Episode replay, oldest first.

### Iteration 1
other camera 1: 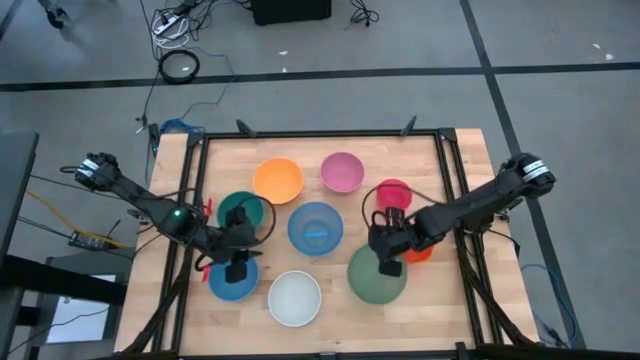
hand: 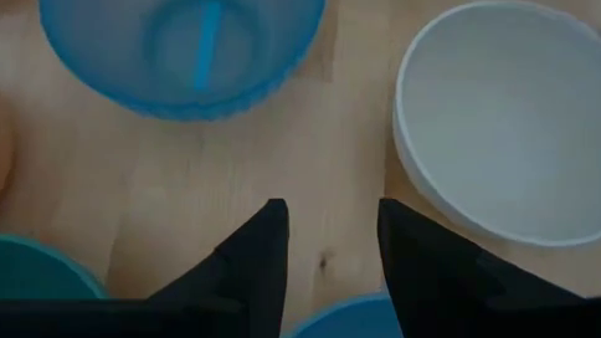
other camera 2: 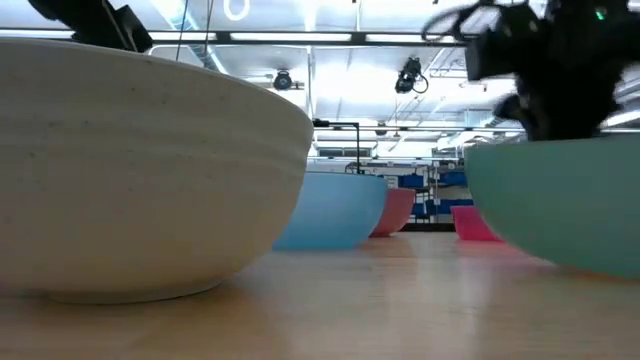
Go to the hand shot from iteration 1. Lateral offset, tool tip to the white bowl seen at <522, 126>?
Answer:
Right by 0.149 meters

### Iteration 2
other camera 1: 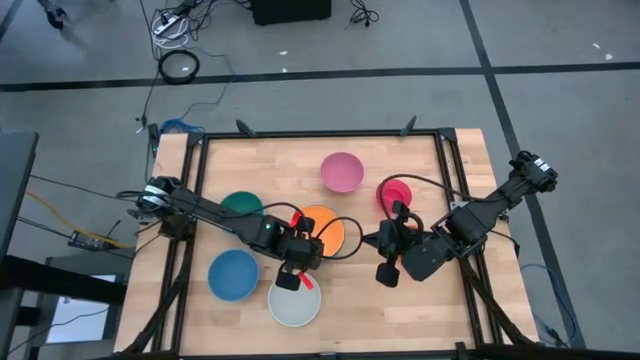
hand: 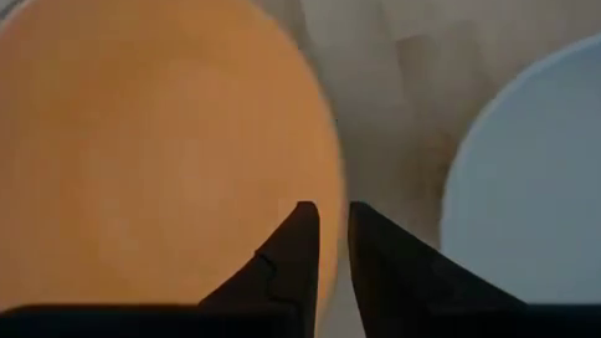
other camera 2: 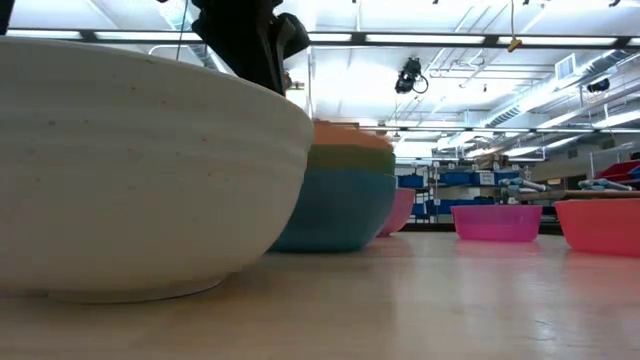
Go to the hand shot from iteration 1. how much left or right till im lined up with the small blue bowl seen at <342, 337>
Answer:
Right by 0.012 meters
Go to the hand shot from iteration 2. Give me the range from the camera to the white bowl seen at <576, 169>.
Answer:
0.189 meters
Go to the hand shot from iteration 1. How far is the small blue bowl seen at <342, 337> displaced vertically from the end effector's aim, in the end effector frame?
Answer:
Down by 0.113 meters
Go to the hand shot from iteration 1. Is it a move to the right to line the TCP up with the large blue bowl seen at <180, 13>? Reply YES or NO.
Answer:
NO
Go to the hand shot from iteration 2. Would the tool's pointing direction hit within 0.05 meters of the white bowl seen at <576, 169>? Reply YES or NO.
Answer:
NO
